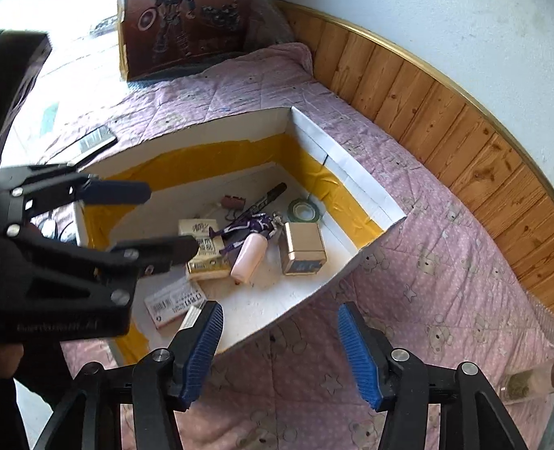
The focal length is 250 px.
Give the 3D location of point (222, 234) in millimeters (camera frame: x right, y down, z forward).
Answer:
(-68, 12, 309)

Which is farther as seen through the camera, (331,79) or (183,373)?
(331,79)

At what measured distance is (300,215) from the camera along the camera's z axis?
0.374 meters

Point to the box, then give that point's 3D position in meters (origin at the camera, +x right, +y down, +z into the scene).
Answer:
(345,160), at (0.084, -0.080, 0.297)

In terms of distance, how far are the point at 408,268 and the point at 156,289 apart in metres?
0.370

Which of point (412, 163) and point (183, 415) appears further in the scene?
point (412, 163)

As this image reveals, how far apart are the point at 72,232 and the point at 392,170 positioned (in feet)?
2.026

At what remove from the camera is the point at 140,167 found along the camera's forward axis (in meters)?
0.262

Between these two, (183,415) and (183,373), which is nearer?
(183,373)

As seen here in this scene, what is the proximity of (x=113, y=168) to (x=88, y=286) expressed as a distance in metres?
0.219

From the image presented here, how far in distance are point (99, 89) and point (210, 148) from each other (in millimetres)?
570

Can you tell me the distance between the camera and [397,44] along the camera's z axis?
45.2cm

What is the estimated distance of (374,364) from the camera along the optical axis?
7.1 centimetres

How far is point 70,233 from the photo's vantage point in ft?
0.924

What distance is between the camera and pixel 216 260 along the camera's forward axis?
0.279 meters

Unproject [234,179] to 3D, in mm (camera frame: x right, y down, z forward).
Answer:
(-68, -72, 391)

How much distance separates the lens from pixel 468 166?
0.462 meters

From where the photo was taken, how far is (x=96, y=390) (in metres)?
0.051
